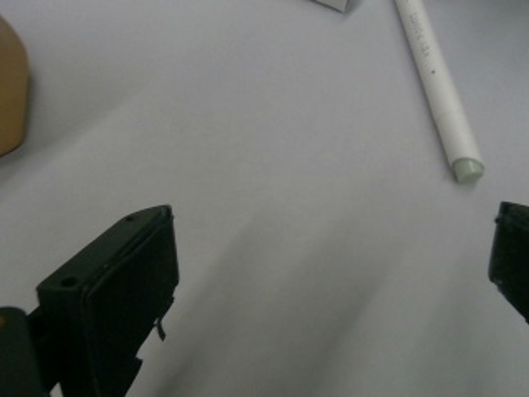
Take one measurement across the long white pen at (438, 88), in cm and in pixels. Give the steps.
Physical span ≈ 1.1 cm
Opposite edges: (427, 93), (451, 84)
Apparent span = √((451 - 427)² + (93 - 84)²) = 26 px
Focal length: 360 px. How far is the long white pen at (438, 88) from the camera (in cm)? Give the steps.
Depth = focal length × physical span / apparent span = 360 × 1.1 / 26 = 15.2 cm
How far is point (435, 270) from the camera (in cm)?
13.5
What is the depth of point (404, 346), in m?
0.124
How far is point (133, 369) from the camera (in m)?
0.074
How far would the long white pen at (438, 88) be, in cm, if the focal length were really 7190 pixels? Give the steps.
Depth = focal length × physical span / apparent span = 7190 × 1.1 / 26 = 304.2 cm
